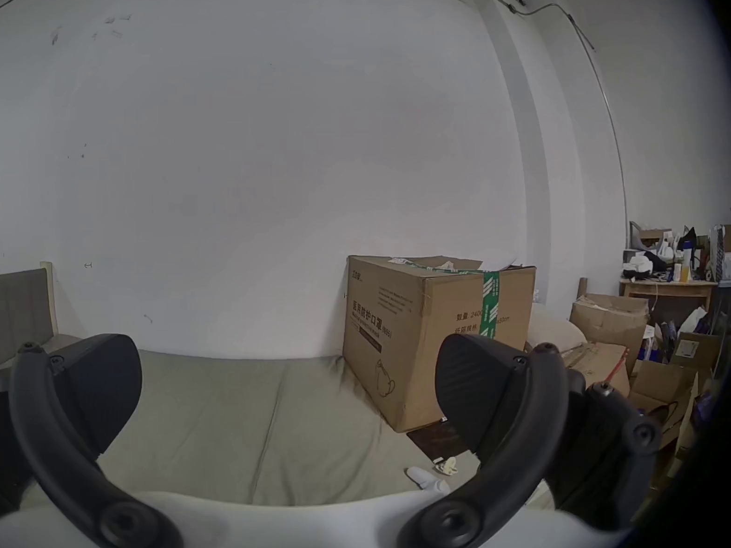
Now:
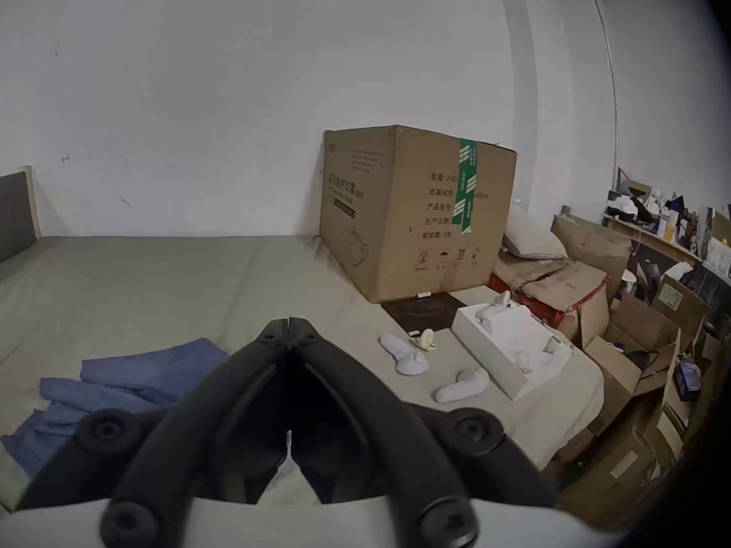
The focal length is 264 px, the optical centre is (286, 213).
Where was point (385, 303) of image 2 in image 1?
[410, 432]
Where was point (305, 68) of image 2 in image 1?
[328, 193]
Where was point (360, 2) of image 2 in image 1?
[379, 118]
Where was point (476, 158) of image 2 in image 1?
[498, 287]
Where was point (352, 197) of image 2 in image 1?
[379, 332]
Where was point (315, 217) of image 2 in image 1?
[339, 338]
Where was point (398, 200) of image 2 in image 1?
[425, 345]
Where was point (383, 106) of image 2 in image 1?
[404, 225]
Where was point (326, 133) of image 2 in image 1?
[349, 258]
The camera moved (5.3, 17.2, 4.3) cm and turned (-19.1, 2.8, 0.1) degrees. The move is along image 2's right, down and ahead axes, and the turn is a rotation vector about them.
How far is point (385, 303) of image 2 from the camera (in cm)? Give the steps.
In image 1: (410, 432)
Lens distortion: too large to triangulate
Estimated depth ≈ 71.3 cm
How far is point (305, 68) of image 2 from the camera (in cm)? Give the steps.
In image 1: (328, 193)
Lens distortion: too large to triangulate
Estimated depth ≈ 108.5 cm
